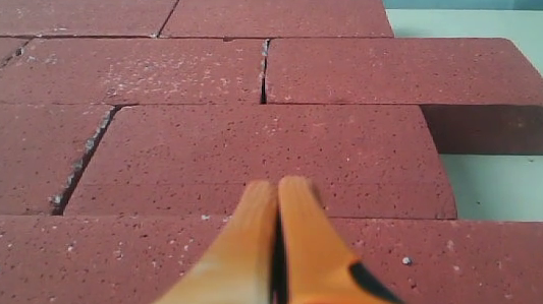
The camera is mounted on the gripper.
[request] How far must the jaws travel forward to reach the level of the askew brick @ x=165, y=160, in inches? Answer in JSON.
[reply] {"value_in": 8}
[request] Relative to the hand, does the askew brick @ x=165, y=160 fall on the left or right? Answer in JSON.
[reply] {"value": "left"}
